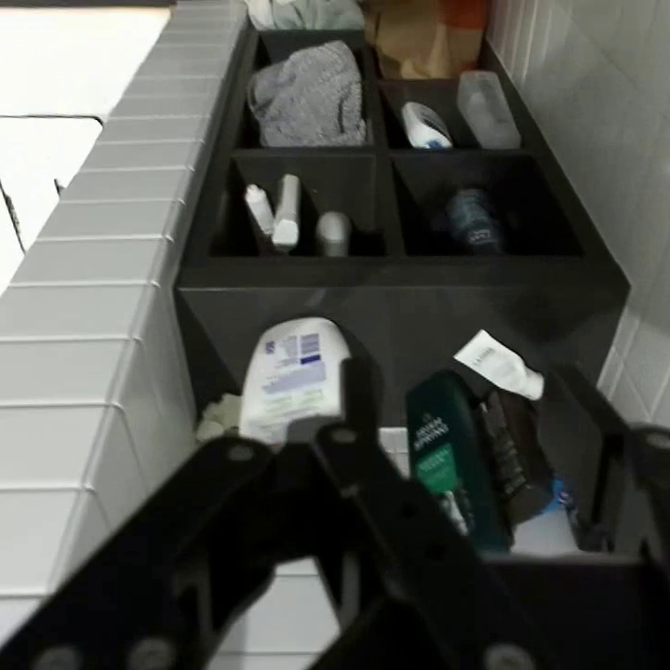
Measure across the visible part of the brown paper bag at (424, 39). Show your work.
Physical span ≈ 19.3 cm
Edges: (368, 39), (481, 39)
Span in the image = 481 - 368 = 113 px
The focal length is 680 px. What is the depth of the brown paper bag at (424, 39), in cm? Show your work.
Depth = focal length * physical span / span in the image = 680 * 19.3 / 113 = 116.1 cm
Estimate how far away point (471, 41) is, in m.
1.16
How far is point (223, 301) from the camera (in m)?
0.68
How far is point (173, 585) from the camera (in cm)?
8.8
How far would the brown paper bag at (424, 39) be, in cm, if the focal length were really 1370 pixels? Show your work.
Depth = focal length * physical span / span in the image = 1370 * 19.3 / 113 = 234.0 cm
